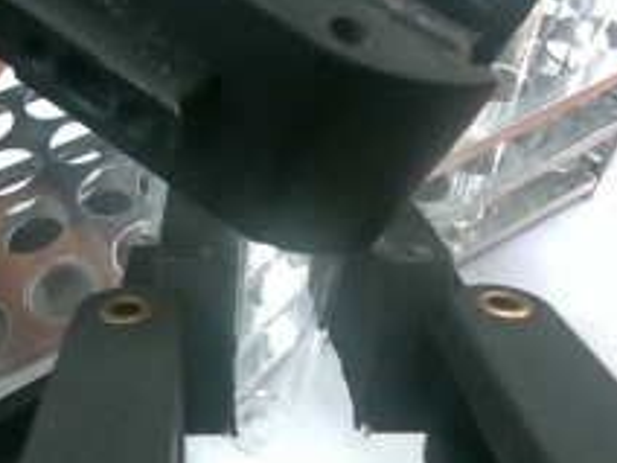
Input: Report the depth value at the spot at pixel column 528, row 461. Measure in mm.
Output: 67 millimetres
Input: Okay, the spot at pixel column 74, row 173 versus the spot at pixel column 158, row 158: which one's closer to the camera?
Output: The spot at pixel column 158, row 158
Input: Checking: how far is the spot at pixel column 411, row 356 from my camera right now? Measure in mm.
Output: 96 millimetres
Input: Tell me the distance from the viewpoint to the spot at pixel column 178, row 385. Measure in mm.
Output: 70 millimetres
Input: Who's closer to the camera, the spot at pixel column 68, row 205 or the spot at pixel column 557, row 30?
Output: The spot at pixel column 68, row 205
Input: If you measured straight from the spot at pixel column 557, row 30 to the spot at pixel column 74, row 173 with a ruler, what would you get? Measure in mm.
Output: 158 millimetres
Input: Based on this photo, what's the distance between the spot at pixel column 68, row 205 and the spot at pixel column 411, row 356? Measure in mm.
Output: 107 millimetres
